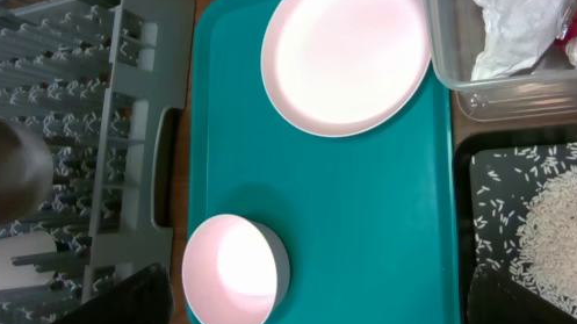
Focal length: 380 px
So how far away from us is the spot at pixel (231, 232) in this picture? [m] Maybe 0.417 m.
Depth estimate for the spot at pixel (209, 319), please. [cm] 39.9 cm or so.
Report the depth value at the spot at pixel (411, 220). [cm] I'd estimate 34.4 cm.
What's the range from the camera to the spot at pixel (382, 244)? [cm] The camera is 35.6 cm from the spot at pixel (382, 244).
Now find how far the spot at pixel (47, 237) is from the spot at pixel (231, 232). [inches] Somewhere around 12.4 in.
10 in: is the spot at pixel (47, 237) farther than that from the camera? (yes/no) Yes
